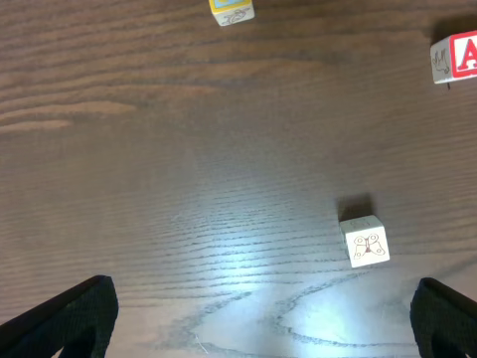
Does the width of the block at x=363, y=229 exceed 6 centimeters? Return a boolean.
false
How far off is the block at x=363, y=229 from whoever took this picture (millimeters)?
It's roughly 247 millimeters from the lens.
